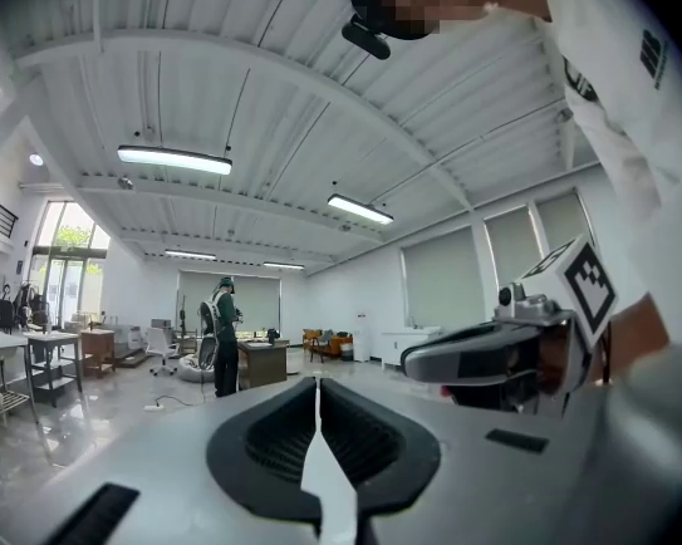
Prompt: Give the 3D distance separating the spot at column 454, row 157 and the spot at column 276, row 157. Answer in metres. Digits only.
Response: 2.26

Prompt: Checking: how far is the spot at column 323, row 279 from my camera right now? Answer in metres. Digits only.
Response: 6.23

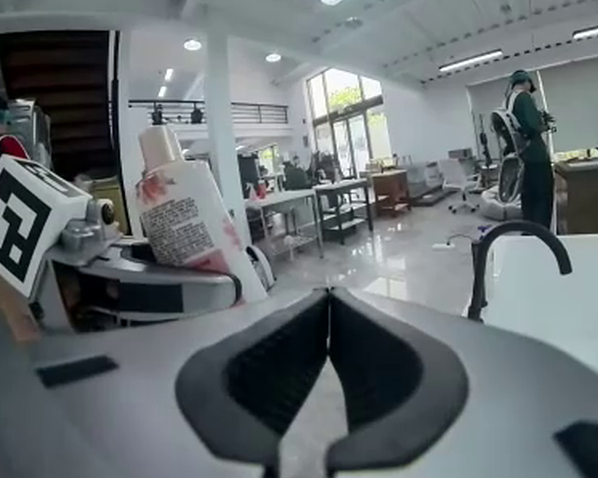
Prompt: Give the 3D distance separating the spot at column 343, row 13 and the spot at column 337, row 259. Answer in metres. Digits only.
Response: 3.12

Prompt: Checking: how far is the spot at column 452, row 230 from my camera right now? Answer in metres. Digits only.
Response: 2.89

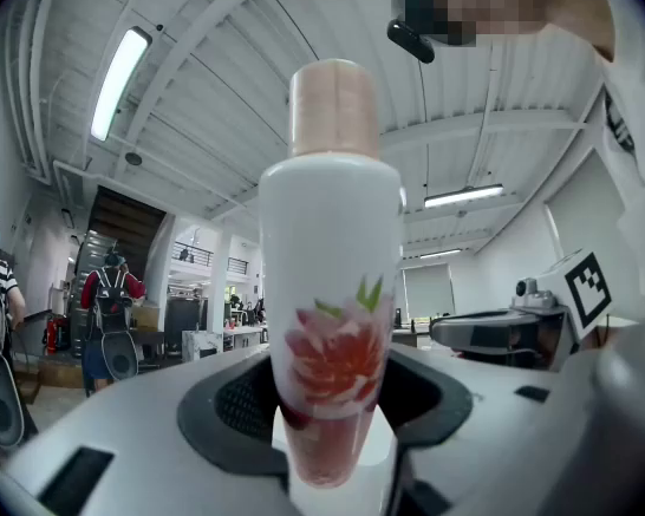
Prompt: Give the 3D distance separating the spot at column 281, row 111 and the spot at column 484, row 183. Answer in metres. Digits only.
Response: 3.25

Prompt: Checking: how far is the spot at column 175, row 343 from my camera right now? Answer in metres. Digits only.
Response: 2.39

